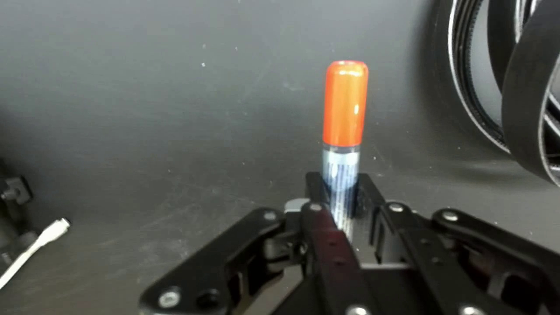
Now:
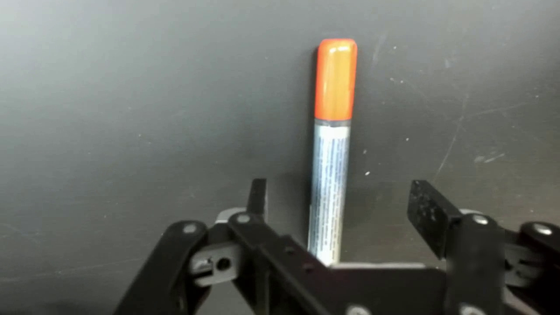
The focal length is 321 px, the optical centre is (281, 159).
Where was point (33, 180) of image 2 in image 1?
out of view
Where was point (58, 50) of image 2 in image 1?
out of view
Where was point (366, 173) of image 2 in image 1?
[202, 66]
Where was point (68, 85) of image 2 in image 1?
out of view
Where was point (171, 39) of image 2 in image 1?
out of view
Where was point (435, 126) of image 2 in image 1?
[257, 47]
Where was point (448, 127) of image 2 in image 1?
[267, 52]
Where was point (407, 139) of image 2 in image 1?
[236, 49]
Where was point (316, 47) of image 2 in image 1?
out of view
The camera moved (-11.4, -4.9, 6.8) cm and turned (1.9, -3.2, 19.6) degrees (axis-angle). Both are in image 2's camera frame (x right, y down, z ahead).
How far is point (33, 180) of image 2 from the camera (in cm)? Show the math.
Same point in image 1: out of view, so can't triangulate
Depth ≈ 17.0 cm
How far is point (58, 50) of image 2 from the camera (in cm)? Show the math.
Same point in image 1: out of view, so can't triangulate
Depth ≈ 14.9 cm
